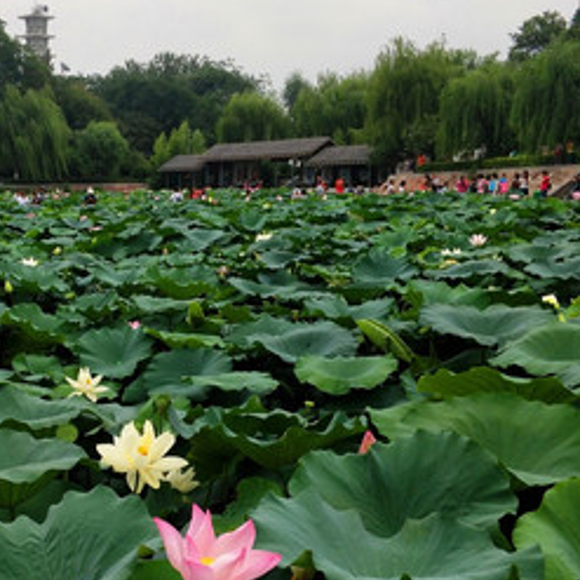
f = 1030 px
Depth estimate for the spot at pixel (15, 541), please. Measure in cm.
173.1 centimetres
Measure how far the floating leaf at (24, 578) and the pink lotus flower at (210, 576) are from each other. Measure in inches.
12.3 inches
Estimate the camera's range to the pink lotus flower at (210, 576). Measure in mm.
1655 millimetres
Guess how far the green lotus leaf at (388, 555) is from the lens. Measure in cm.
171.2 centimetres
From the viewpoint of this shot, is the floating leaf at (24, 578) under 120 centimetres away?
No
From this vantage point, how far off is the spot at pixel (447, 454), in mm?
1758 millimetres
